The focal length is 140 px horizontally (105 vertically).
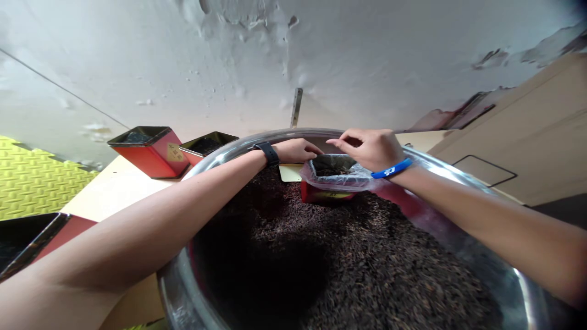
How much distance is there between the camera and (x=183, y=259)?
0.164 meters

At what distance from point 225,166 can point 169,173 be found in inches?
15.13

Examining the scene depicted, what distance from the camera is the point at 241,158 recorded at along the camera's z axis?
8.70 inches

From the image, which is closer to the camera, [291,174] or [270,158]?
[270,158]

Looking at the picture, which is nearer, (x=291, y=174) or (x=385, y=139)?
(x=385, y=139)

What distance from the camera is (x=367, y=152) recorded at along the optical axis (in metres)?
0.217

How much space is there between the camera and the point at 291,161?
10.41 inches

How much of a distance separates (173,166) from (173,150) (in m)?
0.067

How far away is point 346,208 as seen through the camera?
0.389 m

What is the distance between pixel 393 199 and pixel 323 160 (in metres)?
0.280

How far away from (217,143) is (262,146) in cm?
25.6

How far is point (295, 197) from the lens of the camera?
1.372ft

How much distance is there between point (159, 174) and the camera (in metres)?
0.454

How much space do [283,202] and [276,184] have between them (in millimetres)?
69

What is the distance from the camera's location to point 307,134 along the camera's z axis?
1.562 feet

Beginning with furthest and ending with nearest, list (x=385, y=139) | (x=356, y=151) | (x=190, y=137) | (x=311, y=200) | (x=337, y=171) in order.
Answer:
(x=190, y=137)
(x=311, y=200)
(x=337, y=171)
(x=356, y=151)
(x=385, y=139)

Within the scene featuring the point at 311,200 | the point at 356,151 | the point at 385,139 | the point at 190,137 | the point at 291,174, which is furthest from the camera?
the point at 190,137

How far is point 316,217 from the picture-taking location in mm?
362

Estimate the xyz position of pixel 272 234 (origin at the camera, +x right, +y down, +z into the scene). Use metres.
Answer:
(-0.028, 0.186, 0.287)

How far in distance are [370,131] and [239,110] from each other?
530 mm

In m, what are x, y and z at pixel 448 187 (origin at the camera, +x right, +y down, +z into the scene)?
(0.217, 0.040, 0.192)

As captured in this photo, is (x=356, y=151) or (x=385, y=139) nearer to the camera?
(x=385, y=139)

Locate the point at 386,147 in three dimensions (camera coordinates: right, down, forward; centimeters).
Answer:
(14.4, -3.3, 20.6)
